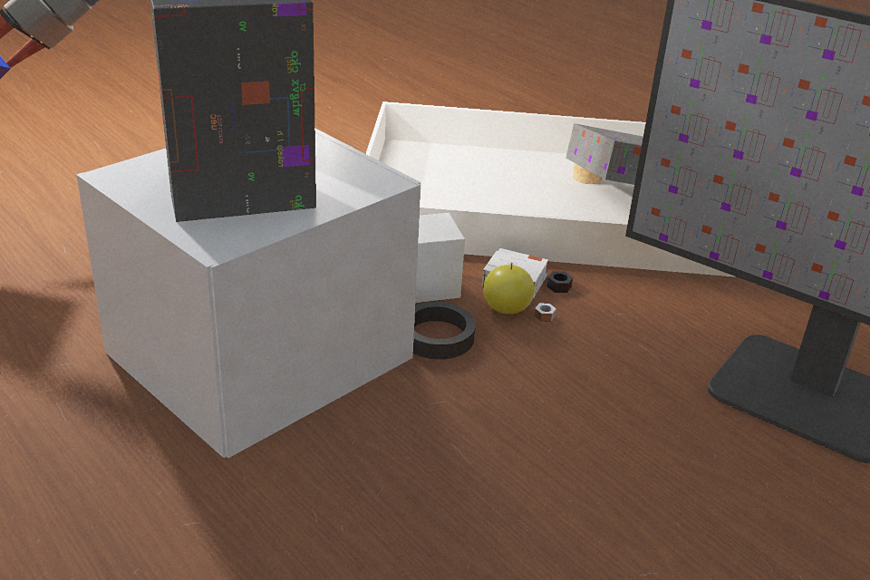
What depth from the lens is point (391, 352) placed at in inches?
49.17

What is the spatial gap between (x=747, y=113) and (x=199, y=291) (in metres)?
0.655

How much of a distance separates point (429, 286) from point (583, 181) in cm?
48.0

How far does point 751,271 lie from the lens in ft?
4.031

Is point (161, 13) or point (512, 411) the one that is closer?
point (161, 13)

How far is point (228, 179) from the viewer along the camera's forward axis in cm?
103.9

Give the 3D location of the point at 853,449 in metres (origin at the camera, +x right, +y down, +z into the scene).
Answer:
(0.495, 0.190, 1.164)

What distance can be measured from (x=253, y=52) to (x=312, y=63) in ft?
0.200

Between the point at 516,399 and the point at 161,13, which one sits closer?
the point at 161,13

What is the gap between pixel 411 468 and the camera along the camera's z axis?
111.4cm

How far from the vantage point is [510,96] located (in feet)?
6.812

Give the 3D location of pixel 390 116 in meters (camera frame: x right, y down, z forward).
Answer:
(-0.084, -0.323, 1.829)

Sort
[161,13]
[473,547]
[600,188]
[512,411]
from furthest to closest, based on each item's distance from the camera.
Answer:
[600,188] > [512,411] > [473,547] > [161,13]

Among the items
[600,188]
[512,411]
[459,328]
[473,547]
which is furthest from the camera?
[600,188]

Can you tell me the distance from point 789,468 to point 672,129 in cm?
43.0

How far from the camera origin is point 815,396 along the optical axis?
124.7 centimetres

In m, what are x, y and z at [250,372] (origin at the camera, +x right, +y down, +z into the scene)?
(-0.203, 0.091, 1.079)

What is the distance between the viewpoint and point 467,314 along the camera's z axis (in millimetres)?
1336

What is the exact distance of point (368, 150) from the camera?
1.639 meters

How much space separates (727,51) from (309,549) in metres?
0.723

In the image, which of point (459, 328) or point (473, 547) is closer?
point (473, 547)

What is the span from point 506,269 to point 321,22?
1.295 metres

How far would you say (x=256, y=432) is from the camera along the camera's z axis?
1130 millimetres
